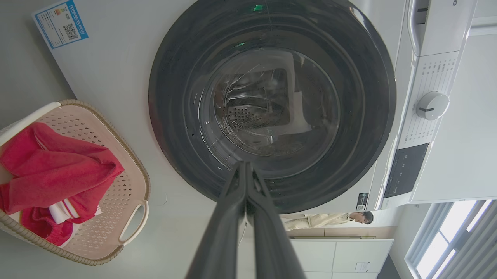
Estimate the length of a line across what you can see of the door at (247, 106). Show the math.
Physical size ≈ 43.7 cm
Edge pixels: (149, 106), (395, 106)
Size in the image = 395 − 149 = 246 px
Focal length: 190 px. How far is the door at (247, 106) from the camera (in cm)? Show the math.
Distance from the camera = focal length × physical size ÷ size in the image = 190 × 43.7 ÷ 246 = 33.8 cm
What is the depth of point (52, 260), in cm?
37.4
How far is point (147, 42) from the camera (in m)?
0.324
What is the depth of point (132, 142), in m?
0.419
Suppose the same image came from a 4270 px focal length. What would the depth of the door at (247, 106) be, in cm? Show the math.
Distance from the camera = focal length × physical size ÷ size in the image = 4270 × 43.7 ÷ 246 = 758.5 cm
